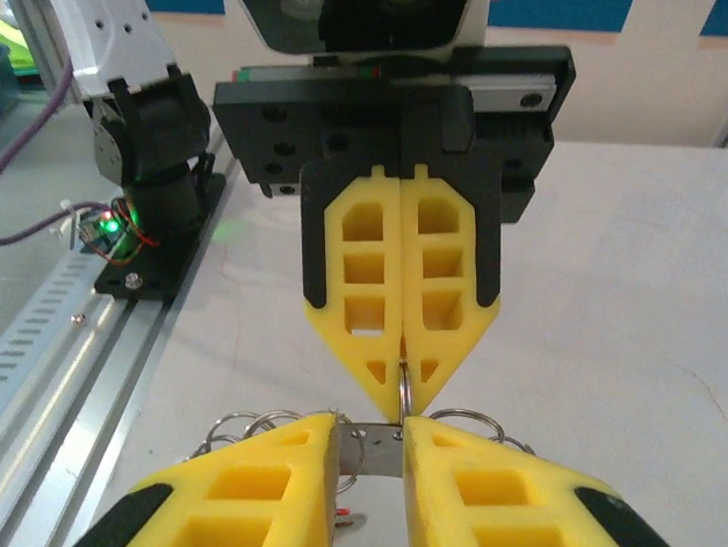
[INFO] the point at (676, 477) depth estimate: 28.6 cm
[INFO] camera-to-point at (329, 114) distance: 12.4 cm
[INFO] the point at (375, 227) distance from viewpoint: 12.1 cm
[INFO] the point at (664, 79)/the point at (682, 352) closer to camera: the point at (682, 352)
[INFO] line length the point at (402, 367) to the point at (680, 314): 38.8 cm
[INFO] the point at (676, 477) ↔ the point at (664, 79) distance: 59.8 cm
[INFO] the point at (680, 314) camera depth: 39.6 cm
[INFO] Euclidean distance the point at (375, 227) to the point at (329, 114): 3.3 cm
